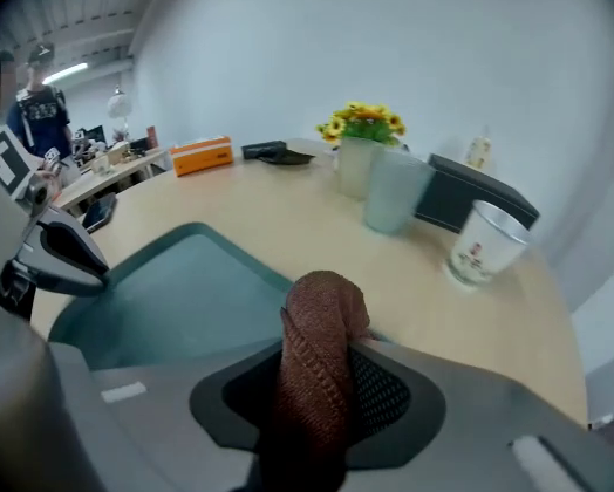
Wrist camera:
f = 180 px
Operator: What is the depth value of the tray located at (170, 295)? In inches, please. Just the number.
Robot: 5.9
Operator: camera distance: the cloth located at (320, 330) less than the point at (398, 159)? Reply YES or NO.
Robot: YES.
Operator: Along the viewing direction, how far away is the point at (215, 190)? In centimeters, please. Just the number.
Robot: 32.6
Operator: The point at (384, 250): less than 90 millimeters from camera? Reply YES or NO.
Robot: NO.
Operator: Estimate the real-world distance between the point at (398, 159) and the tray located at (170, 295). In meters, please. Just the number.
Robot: 0.290
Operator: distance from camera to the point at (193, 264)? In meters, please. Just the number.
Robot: 0.182
